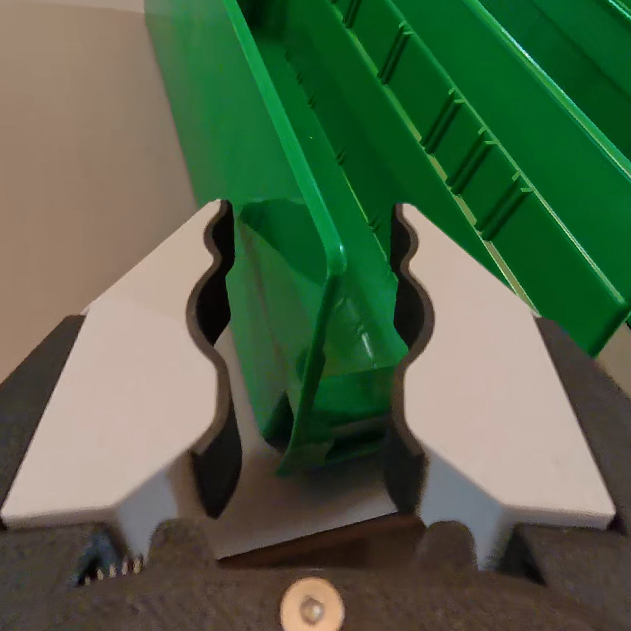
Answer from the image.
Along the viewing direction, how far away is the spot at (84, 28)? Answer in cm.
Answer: ~26.9 centimetres
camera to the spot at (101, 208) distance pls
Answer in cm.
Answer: ~21.0 centimetres
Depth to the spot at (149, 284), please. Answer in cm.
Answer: ~10.0 centimetres
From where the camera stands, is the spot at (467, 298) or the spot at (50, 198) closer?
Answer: The spot at (467, 298)
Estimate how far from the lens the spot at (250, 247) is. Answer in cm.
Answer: ~14.4 centimetres
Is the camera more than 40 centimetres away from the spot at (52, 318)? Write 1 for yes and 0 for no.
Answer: 0
